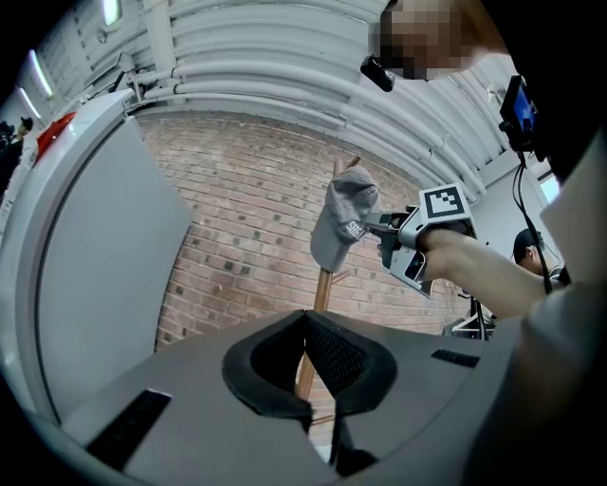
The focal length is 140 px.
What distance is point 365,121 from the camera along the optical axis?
2.792 feet

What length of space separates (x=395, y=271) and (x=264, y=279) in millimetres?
541

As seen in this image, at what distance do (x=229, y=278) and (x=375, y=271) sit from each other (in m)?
0.748

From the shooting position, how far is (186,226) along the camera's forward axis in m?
0.522

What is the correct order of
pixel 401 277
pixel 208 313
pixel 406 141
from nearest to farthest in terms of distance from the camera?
pixel 401 277 < pixel 208 313 < pixel 406 141

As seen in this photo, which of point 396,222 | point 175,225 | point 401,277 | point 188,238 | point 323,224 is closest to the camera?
point 401,277

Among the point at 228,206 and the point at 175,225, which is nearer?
the point at 175,225

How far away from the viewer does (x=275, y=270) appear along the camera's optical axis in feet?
2.091

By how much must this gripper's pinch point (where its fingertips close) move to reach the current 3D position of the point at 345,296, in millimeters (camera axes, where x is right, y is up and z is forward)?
(203, -220, 562)

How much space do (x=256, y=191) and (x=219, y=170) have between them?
0.283 metres

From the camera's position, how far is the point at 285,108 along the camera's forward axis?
902 mm

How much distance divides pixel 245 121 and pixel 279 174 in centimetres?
66.4

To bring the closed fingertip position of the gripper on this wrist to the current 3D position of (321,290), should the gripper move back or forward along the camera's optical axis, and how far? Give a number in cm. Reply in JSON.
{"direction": "forward", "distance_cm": 20.7}

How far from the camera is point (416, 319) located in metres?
0.721

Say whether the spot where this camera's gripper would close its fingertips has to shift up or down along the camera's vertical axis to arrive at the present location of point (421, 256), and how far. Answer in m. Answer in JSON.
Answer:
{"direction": "up", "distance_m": 0.032}

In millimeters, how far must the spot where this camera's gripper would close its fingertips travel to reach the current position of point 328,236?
217

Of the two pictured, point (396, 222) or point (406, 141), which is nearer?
point (396, 222)

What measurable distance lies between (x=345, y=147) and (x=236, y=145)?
859 millimetres

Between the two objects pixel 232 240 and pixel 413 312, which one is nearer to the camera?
pixel 232 240

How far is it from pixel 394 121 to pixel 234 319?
1.817 m

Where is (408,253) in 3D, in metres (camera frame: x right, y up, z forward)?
(0.152, -0.017, 0.180)

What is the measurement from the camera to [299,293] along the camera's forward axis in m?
0.629

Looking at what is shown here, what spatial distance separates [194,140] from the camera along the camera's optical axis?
76.1cm

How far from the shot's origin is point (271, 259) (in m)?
0.648

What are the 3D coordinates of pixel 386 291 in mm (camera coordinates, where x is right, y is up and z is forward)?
(477, -287, 730)

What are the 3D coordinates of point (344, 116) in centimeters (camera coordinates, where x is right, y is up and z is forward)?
(33.9, 102.9, 92.5)

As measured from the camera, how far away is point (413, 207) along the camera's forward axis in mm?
183
